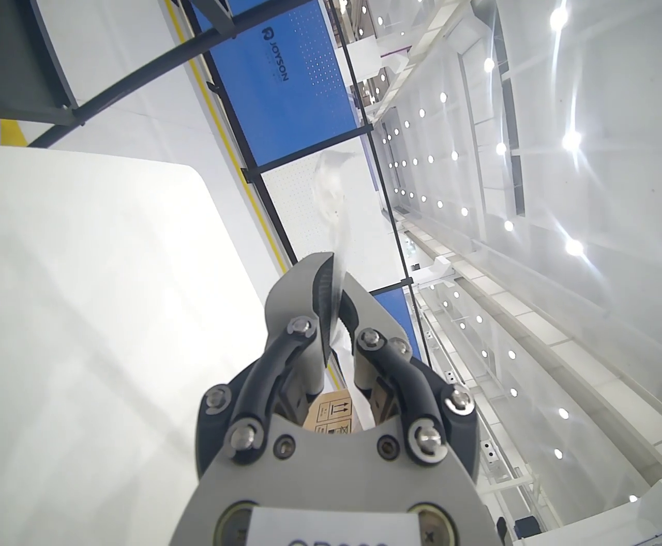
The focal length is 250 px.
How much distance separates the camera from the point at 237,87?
186.9 centimetres

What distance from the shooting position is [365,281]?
2575 mm

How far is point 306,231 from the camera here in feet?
7.778

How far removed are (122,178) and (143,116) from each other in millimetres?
1268

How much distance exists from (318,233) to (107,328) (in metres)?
2.217

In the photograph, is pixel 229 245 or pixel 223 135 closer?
pixel 229 245

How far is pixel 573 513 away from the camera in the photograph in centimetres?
529.3

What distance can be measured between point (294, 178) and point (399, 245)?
1175 mm

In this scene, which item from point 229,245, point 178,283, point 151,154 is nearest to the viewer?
point 178,283

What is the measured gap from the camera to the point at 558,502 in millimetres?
5615

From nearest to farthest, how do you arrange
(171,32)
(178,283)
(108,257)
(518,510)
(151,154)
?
(108,257) < (178,283) < (151,154) < (171,32) < (518,510)

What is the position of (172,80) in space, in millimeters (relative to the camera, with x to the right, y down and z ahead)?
(-1010, -1178, 1421)

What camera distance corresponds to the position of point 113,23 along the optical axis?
3.314 ft

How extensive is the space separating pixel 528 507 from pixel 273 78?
10106mm

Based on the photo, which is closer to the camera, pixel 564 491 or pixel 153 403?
pixel 153 403

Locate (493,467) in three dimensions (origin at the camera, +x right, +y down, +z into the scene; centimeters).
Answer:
(430.9, 539.8, 645.7)

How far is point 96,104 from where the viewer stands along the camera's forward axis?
40.7cm

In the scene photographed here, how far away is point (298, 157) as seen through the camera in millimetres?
2106

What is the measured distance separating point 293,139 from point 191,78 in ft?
2.675

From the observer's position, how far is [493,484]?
242.94 inches

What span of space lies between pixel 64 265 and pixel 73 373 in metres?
0.086

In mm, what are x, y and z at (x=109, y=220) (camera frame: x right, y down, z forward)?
(-230, -53, 237)

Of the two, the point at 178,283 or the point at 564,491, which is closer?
the point at 178,283
